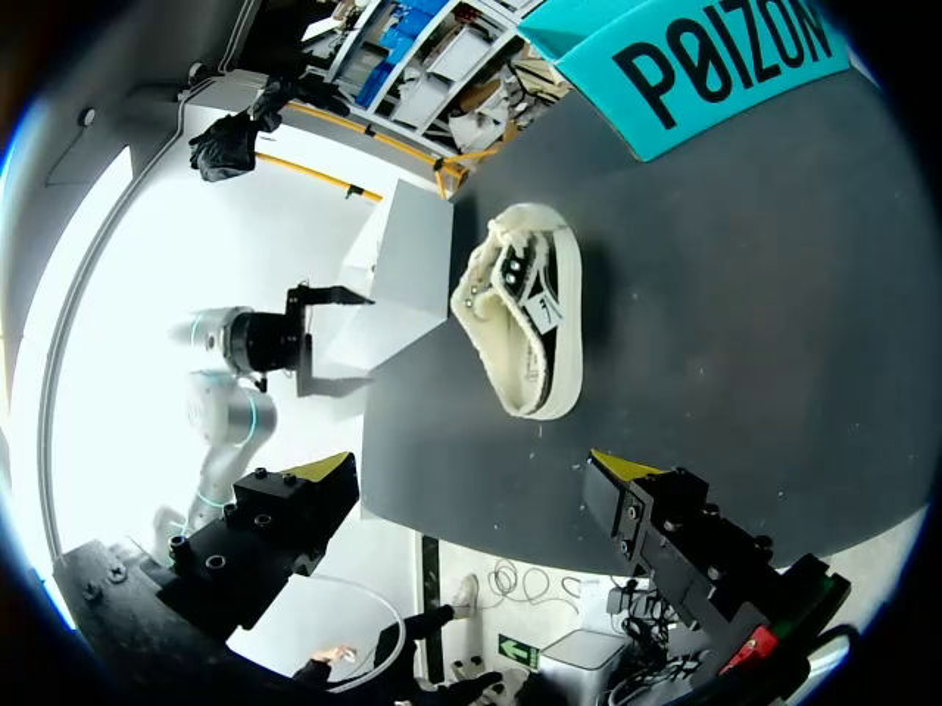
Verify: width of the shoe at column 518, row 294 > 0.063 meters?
yes

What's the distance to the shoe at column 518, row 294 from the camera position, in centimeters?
around 27 centimeters

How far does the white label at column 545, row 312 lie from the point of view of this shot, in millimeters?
around 283 millimeters

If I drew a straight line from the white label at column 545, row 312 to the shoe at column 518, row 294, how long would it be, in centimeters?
around 3 centimeters

